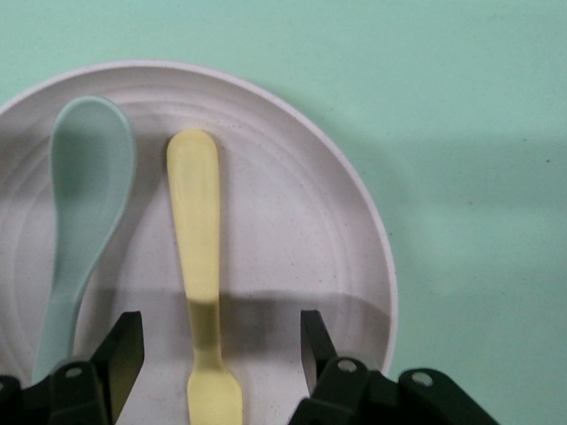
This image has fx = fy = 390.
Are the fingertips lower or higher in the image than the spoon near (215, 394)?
higher

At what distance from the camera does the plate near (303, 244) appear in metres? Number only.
0.173

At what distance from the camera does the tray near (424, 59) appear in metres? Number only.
0.166

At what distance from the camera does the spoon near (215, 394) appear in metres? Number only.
0.173

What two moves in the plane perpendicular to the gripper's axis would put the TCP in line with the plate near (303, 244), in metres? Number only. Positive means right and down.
[0.036, -0.032]

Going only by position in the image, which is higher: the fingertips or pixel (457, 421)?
the fingertips

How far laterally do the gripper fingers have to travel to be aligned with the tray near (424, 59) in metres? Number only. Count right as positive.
0.087

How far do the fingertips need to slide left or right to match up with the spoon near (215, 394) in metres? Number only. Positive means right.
-0.004

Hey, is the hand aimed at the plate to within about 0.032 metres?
no

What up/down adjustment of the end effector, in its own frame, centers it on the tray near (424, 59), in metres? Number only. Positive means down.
-0.112

